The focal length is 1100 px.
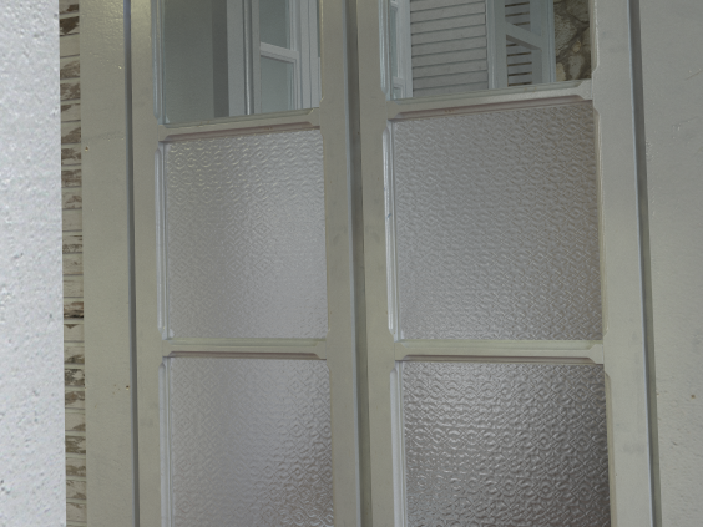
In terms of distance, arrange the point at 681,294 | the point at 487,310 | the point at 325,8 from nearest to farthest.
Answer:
1. the point at 681,294
2. the point at 487,310
3. the point at 325,8

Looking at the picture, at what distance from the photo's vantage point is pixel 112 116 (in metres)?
2.21

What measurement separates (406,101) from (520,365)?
486 millimetres

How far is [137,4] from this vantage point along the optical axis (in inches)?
85.5

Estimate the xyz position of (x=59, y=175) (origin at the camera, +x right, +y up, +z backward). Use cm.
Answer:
(-10, 3, -38)

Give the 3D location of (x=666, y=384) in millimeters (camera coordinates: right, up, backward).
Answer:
(474, -182, -1647)

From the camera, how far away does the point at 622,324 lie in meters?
1.68

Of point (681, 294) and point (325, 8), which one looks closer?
point (681, 294)

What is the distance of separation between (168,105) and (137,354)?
19.1 inches

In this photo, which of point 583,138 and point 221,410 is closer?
point 583,138

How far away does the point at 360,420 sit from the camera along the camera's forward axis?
6.41 feet

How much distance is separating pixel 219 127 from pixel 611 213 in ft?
2.54

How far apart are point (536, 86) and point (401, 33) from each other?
10.7 inches

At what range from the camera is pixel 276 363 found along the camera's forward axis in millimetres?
2035

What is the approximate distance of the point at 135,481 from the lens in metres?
2.21

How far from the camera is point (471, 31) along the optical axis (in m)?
1.81

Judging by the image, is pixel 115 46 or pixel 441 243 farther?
pixel 115 46

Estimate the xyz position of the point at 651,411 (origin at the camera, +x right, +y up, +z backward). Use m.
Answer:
(0.46, -0.23, -1.68)

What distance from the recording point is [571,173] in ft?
5.68

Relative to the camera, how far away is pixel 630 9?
65.8 inches

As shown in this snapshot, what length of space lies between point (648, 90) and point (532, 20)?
233 mm

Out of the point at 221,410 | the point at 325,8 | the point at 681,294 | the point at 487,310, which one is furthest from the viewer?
the point at 221,410

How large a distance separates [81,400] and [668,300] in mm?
1215
